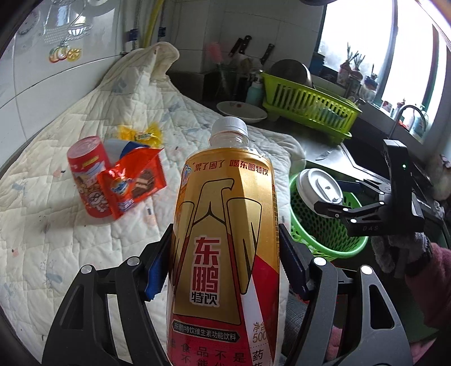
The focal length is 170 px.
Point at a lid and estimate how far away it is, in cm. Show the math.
Location: (224, 124)
Opposite edges: (212, 126), (246, 126)
Apparent size = 246 − 212 = 34 px
Actual size ≈ 2.7 cm
Distance from the camera = focal length × actual size ÷ apparent size = 170 × 2.7 ÷ 34 = 13.5 cm
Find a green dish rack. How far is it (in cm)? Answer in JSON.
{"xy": [317, 108], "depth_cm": 54.3}
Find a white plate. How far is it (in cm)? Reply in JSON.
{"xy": [248, 112], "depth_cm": 62.9}
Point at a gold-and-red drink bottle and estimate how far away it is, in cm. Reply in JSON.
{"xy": [223, 310], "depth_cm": 6.1}
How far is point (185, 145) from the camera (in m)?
0.395
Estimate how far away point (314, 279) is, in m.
0.067
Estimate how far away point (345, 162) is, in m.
0.511
